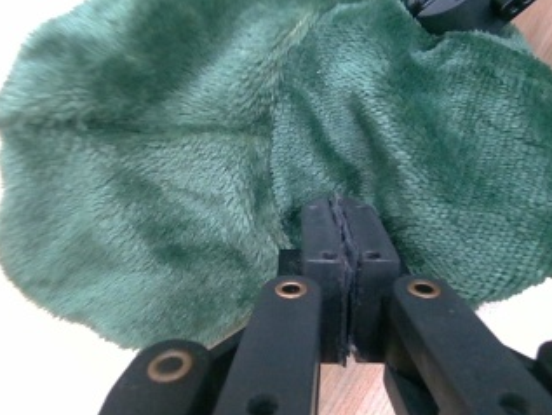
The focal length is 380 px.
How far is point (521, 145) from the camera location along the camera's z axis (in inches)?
3.21

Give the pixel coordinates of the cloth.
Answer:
(274, 145)

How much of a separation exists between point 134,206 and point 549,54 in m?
0.205

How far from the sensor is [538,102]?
8.3cm

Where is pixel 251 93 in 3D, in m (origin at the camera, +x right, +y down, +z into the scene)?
(-0.007, -0.032, 0.106)

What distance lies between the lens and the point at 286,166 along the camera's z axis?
0.095 m

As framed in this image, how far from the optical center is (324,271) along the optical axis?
0.073 metres

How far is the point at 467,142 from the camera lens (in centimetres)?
8.9

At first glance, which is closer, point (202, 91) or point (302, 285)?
point (302, 285)

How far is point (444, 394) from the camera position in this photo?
1.95 inches

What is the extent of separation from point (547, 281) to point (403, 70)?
0.340 feet

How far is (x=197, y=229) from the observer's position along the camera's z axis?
89 millimetres

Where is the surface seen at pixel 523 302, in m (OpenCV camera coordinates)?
(0.094, 0.036, 0.138)

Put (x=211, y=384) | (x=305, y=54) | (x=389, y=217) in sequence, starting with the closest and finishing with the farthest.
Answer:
1. (x=211, y=384)
2. (x=389, y=217)
3. (x=305, y=54)

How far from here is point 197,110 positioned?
0.104 m

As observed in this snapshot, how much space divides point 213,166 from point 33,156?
5.0cm

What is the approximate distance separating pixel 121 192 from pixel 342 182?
52 mm

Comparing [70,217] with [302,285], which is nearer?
[302,285]
